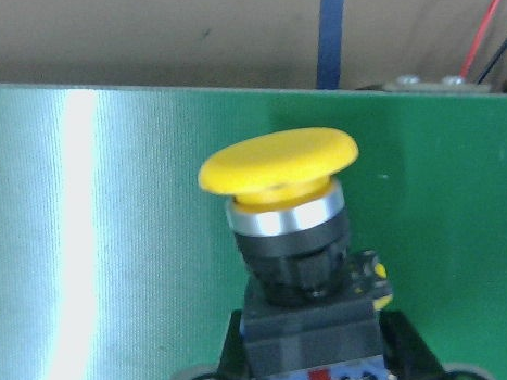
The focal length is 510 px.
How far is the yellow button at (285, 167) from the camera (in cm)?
13.5
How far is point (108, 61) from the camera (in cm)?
22.7
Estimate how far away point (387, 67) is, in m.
0.221
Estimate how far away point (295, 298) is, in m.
0.130
